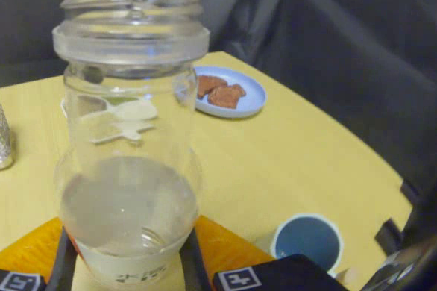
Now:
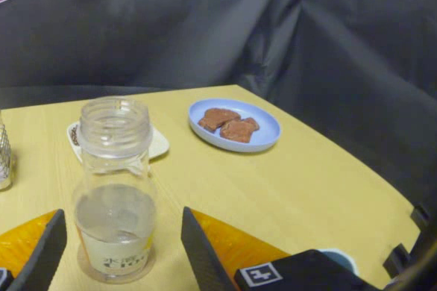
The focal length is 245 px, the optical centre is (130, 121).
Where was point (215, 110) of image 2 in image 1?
[203, 77]
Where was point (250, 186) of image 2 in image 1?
[238, 150]
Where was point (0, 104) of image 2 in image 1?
out of view
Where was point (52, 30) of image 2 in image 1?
[38, 9]
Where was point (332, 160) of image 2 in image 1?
[318, 127]
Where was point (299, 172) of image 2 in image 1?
[286, 138]
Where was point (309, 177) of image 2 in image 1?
[296, 143]
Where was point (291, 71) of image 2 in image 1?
[278, 39]
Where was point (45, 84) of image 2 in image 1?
[35, 61]
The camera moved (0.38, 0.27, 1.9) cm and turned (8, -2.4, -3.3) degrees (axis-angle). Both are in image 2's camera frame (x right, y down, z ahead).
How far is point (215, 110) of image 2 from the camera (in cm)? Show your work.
In image 1: (203, 77)
Lens distortion: too large to triangulate
Depth by eye ≈ 53.8 cm
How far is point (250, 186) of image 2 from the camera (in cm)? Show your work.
In image 1: (238, 150)
Lens distortion: too large to triangulate
Depth by eye ≈ 32.6 cm
